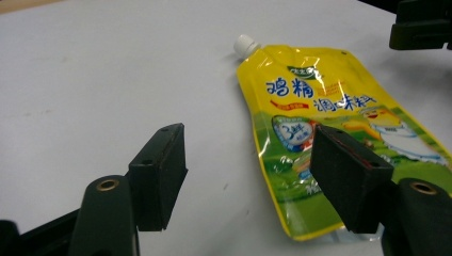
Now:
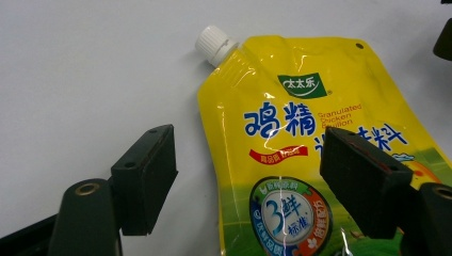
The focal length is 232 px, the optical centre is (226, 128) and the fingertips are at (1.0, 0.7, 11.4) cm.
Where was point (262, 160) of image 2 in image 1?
[278, 106]
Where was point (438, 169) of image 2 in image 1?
[401, 117]
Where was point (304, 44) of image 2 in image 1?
[304, 50]
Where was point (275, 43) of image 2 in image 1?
[285, 49]
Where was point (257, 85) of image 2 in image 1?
[273, 69]
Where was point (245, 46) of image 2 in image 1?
[265, 49]
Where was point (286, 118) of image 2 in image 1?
[293, 87]
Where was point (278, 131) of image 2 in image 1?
[288, 93]
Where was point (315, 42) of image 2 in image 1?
[312, 49]
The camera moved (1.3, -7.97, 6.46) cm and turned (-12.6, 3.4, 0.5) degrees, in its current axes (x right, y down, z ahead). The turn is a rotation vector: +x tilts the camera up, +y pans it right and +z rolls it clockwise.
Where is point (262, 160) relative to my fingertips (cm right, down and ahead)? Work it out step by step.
In image 1: (278, 106)
Lens distortion: small
With the camera's turn undone = (278, 106) rotated by (12.6, -3.4, -0.5) degrees = (265, 53)
Shift in y = 53 - 160 = -107 px
Pixels from centre = 53 - 128 = -75 px
Depth = (focal length * move down - pixels from centre * move ahead) / shift = (232 * (-7.97) - (-75) * 6.46) / (-107) = (-1849.04 - (-484.5)) / (-107) = -1364.54 / (-107) = 12.8 cm
Right of the camera = (x - centre x) * depth / focal length = (262 - 226) * 12.8 / 232 = 2.0 cm
Down from the camera = (y - centre y) * depth / focal length = (160 - 128) * 12.8 / 232 = 1.8 cm
Offset = (right, down, depth) - fingertips = (2.0, 1.8, 12.8) - (1.0, 0.7, 11.4) = (1.0, 1.1, 1.4) cm
Is that point where the fingertips would close? maybe
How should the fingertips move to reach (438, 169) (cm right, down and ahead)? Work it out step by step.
In image 1: (401, 117)
Lens distortion: small
With the camera's turn undone = (401, 117) rotated by (12.6, -3.4, -0.5) degrees = (386, 65)
Shift in y = 65 - 169 = -104 px
Pixels from centre = 65 - 128 = -63 px
Depth = (focal length * move down - pixels from centre * move ahead) / shift = (232 * (-7.97) - (-63) * 6.46) / (-104) = (-1849.04 - (-406.98)) / (-104) = -1442.06 / (-104) = 13.9 cm
Right of the camera ~ 12.9 cm
Down from the camera ~ 2.5 cm
Offset = (right, down, depth) - fingertips = (12.9, 2.5, 13.9) - (1.0, 0.7, 11.4) = (11.9, 1.8, 2.5) cm
Is that point where the fingertips would close? no
